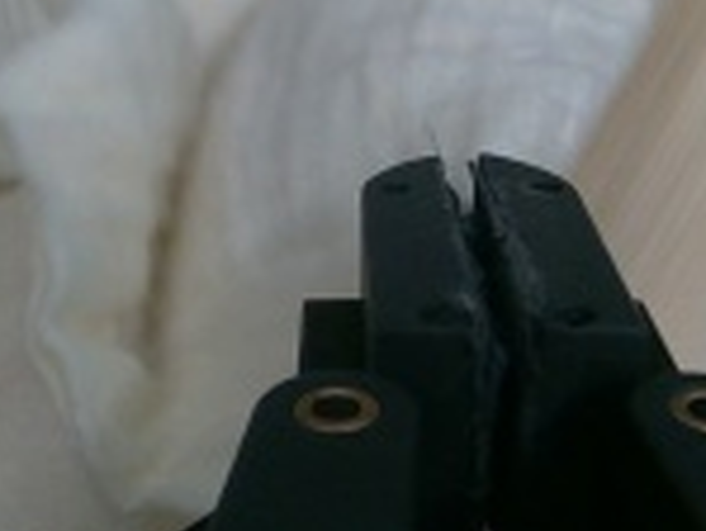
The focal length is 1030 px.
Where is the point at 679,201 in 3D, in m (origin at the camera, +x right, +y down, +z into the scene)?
(0.058, -0.012, 0.182)

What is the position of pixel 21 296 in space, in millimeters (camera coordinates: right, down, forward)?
(-53, 5, 166)

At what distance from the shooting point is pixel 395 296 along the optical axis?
83mm

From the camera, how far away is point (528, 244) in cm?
8.9

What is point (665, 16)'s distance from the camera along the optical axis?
199 millimetres

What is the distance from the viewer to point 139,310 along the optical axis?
0.152 metres

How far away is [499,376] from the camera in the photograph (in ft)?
0.283

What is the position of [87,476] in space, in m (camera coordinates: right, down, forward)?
(-0.038, 0.030, 0.150)

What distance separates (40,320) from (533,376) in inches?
3.91

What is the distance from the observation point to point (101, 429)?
14.4 centimetres

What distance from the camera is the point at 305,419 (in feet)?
0.237

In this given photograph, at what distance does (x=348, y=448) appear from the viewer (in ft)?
0.228

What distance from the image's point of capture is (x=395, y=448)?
2.73 inches
